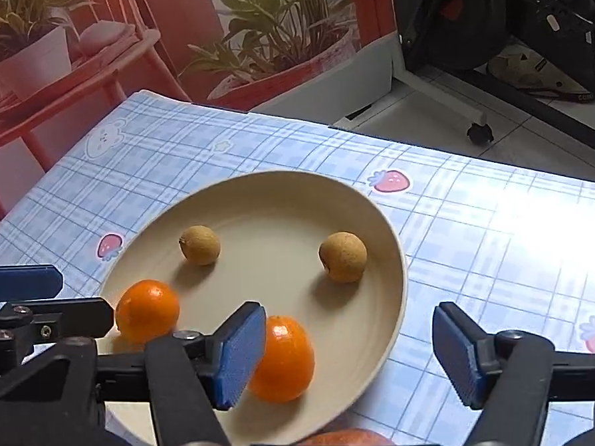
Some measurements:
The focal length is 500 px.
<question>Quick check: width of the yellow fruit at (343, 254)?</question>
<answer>It measures about 2.5 cm.</answer>
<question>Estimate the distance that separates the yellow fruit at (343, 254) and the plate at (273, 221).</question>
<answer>About 7.3 cm.</answer>
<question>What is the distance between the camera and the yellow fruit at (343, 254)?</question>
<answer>Its depth is about 27.2 cm.</answer>
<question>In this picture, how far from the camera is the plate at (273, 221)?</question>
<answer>It's roughly 32.7 cm from the lens.</answer>
